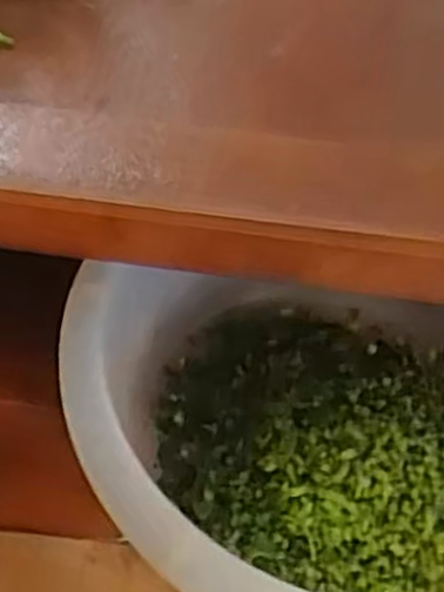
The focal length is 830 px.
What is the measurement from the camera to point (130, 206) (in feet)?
1.337

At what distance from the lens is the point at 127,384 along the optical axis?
1.719 feet

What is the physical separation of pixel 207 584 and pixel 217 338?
0.241 meters

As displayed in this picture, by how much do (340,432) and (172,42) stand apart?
0.851 ft

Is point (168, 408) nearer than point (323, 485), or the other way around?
point (323, 485)

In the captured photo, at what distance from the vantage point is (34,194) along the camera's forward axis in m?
0.405

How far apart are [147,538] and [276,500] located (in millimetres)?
113

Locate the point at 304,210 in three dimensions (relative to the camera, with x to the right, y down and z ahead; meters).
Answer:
(0.041, -0.042, 0.410)

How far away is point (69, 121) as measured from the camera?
0.441 m

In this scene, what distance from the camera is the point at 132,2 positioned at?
1.788 feet

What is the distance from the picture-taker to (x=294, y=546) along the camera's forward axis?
18.87 inches

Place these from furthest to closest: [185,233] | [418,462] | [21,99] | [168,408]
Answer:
[168,408] > [418,462] > [21,99] > [185,233]

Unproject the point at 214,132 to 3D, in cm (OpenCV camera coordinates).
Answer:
(-0.4, -8.8, 44.3)

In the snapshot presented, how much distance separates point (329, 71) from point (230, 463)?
88.3cm

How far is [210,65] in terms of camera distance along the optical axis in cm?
48.6

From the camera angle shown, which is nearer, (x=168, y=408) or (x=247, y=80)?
(x=247, y=80)

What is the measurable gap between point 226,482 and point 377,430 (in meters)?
0.095

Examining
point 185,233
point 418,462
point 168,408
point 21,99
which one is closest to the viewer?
point 185,233

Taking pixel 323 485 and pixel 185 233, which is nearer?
pixel 185 233

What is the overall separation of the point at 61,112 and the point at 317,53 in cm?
87.7

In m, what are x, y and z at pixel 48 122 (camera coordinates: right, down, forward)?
(-0.093, -0.093, 0.442)

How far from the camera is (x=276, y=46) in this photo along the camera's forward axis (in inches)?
47.84

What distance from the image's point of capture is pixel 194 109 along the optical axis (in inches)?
17.84
